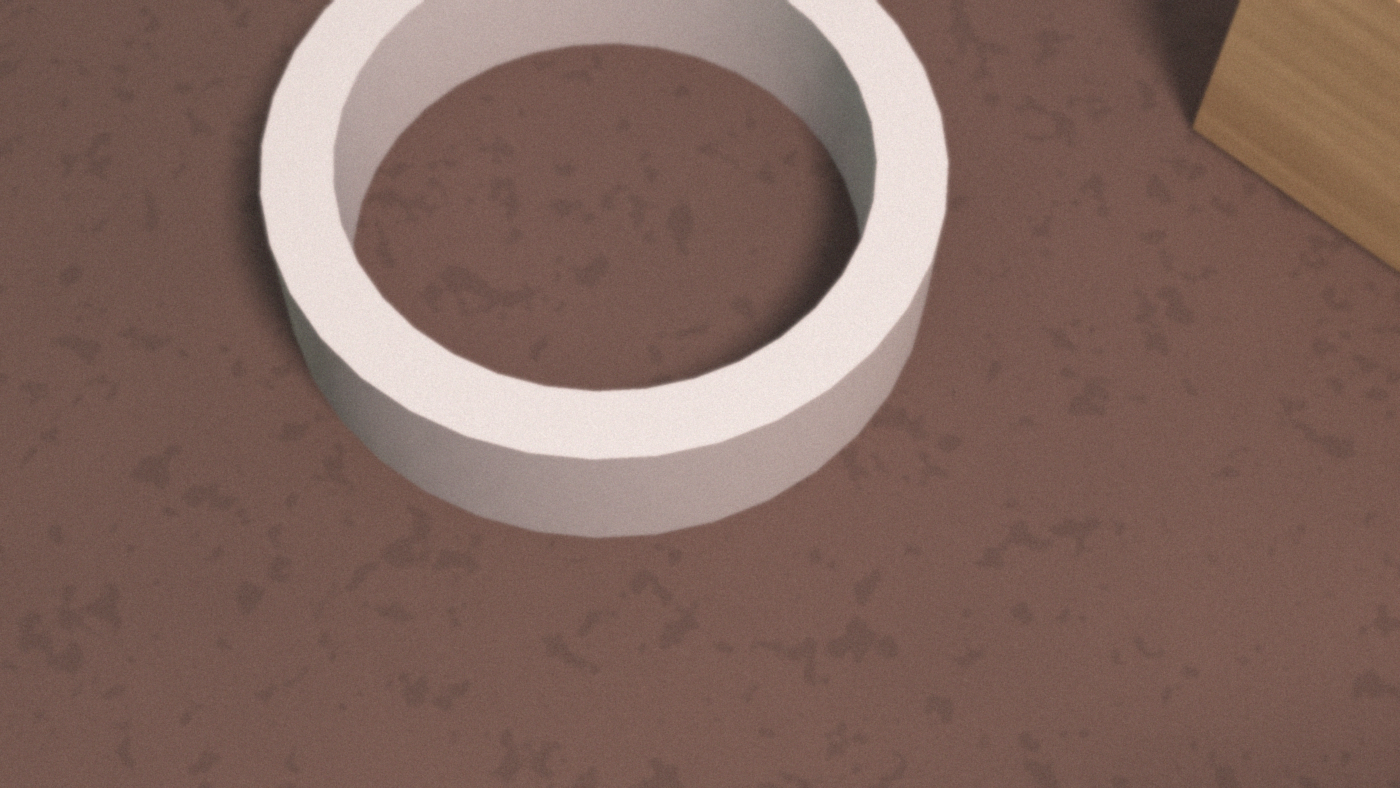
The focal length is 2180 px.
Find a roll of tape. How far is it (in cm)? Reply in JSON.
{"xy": [618, 435], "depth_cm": 28.3}
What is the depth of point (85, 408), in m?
0.311
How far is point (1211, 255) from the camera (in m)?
0.328
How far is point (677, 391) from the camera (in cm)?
28.7
